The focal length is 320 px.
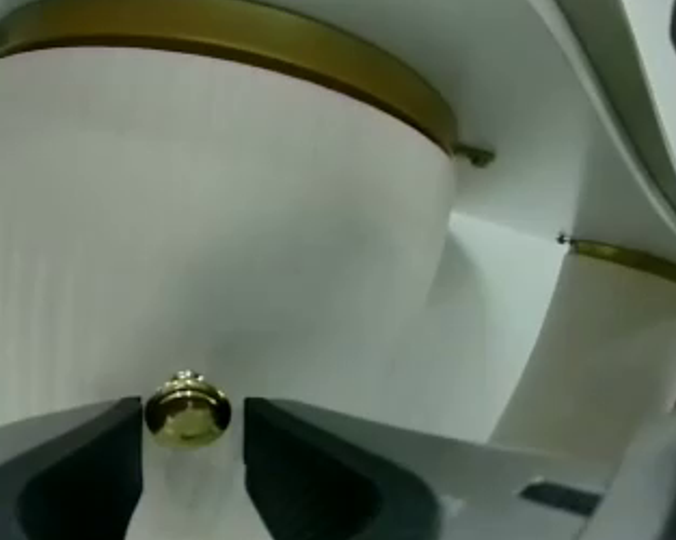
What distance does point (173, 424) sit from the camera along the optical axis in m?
0.085

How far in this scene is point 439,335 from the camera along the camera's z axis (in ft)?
2.603

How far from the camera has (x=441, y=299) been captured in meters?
0.772

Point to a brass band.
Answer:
(221, 35)

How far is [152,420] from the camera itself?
0.083m

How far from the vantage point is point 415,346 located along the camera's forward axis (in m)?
0.777

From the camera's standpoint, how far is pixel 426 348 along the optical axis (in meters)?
0.787

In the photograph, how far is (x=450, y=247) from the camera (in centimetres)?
75.5

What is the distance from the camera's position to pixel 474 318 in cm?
81.3

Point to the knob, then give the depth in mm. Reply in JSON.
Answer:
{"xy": [188, 417], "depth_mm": 87}
